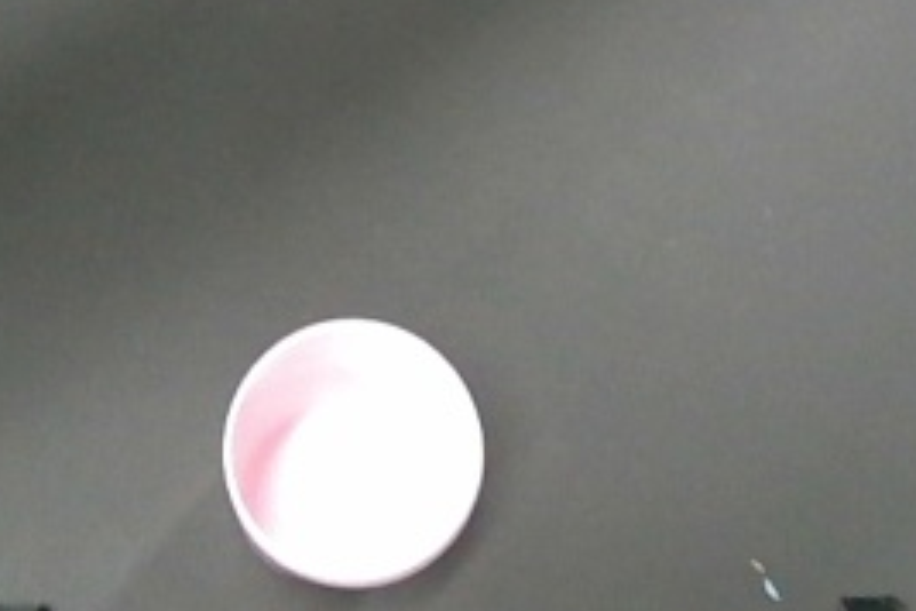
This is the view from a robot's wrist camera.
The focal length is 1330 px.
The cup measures 8.8 cm across.
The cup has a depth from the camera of 45.9 cm.
